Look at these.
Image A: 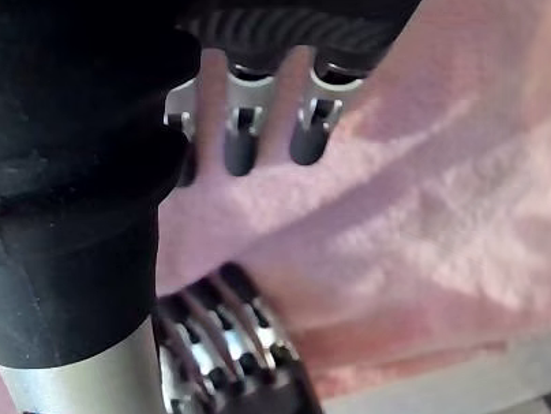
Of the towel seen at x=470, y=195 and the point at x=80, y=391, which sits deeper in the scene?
the towel seen at x=470, y=195
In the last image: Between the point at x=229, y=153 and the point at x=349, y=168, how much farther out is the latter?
3.6 cm
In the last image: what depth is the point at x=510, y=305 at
31.3 cm
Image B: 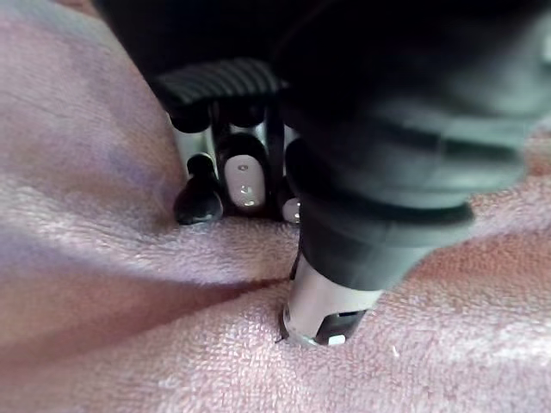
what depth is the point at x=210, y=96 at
8.8 cm
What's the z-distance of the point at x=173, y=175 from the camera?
14.0 cm
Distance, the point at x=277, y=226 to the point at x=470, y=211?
8.5 cm
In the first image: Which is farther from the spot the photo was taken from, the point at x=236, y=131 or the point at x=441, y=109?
the point at x=441, y=109
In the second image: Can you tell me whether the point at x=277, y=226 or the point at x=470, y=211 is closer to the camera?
the point at x=470, y=211
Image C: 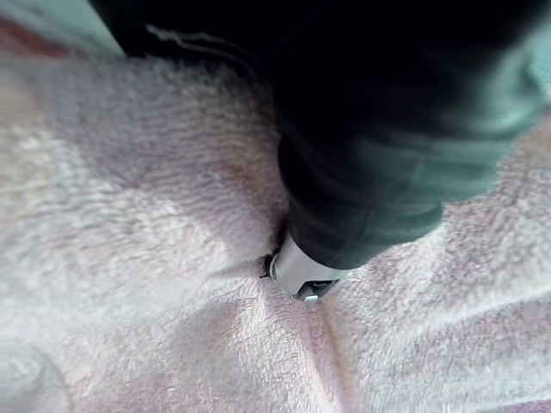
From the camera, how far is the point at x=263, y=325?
11.6 cm
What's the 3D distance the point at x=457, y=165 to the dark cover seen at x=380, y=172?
1.7 cm
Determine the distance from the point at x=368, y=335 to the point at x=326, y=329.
1.8 cm
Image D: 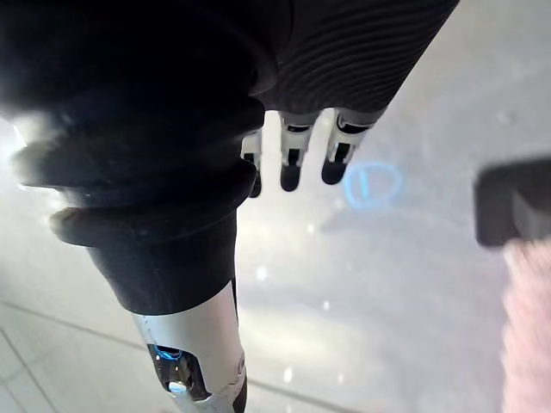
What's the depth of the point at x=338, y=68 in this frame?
7.9 cm
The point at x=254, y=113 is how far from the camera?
6.2 cm
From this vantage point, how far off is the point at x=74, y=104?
4.2 cm
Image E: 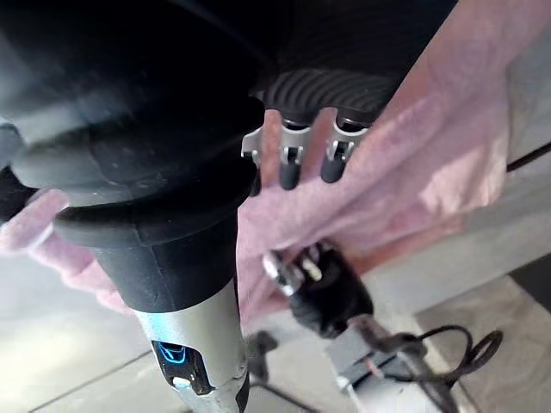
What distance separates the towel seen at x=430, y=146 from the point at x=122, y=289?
27.9 cm
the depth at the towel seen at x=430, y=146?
25.1 cm
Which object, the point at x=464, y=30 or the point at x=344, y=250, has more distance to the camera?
the point at x=344, y=250
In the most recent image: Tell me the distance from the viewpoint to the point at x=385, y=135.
22.7 cm
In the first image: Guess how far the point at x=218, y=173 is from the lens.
18.7 cm
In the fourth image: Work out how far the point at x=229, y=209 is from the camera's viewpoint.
6.5 cm
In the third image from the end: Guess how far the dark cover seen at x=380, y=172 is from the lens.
6.6 cm
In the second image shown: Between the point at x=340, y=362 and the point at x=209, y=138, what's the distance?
10.7 cm
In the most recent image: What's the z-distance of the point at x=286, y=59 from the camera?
7.0 cm
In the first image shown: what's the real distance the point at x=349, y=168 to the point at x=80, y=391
16.8 cm
